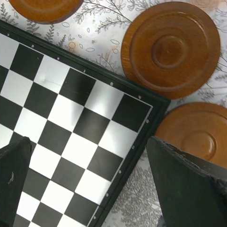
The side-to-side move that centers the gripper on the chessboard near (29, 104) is 76 mm to the left.
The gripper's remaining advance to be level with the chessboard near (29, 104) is 96 mm.
